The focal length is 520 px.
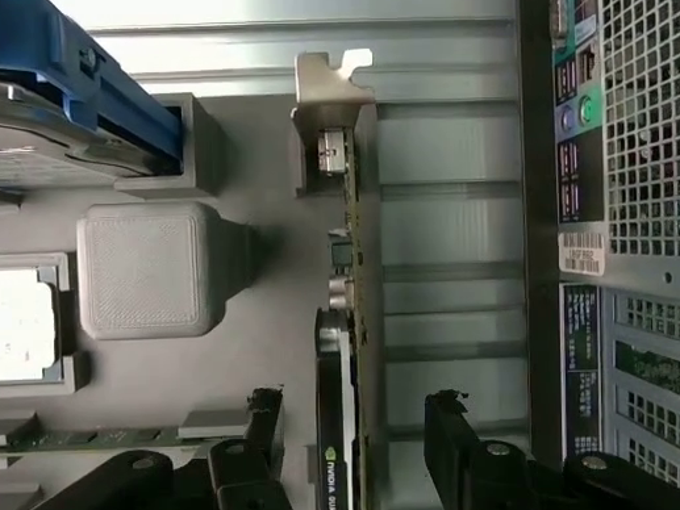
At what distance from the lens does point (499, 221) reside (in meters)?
0.257

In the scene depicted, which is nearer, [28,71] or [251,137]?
[28,71]

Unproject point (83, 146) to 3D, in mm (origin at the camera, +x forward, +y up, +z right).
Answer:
(146, 31, -74)

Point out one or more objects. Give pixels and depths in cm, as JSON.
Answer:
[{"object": "gpu", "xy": [333, 456], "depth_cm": 17.7}]

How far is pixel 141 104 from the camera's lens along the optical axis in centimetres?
16.2

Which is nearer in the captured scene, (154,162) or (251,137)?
(154,162)

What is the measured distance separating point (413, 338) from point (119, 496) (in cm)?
18.8

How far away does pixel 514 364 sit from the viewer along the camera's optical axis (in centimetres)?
25.9

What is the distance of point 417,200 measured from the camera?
0.256 metres

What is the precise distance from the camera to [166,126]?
18.9 cm

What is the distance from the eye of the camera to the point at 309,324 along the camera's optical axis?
0.251 meters

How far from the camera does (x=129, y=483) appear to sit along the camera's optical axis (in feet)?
0.292

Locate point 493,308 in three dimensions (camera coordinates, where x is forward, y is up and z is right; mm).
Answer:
(258, -26, 76)

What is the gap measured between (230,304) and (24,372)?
9.7cm

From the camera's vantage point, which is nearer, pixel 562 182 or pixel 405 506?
pixel 562 182

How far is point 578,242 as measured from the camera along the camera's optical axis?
0.734ft

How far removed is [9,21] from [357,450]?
0.154 m
